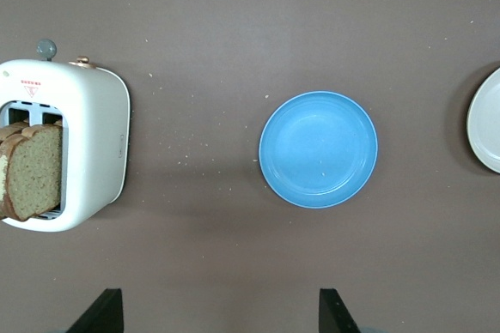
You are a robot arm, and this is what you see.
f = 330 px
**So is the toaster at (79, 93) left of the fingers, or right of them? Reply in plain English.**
Left!

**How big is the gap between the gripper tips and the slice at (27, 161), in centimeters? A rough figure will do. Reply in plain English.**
roughly 33 cm

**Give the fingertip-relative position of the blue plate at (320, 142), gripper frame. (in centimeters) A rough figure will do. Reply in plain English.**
14 cm to the right, 7 cm up and 42 cm forward, relative to the hand.

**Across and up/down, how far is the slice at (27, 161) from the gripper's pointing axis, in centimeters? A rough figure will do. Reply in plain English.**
Aligning the claw with the slice at (27, 161) in the gripper's own frame takes 24 cm to the left and 5 cm up.

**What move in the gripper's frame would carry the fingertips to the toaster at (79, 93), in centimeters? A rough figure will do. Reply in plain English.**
The fingertips will meet the toaster at (79, 93) after a gripper-frame move of 19 cm to the left, 13 cm up and 25 cm forward.

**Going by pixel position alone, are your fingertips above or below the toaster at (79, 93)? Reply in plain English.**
In the photo, the fingertips are below the toaster at (79, 93).

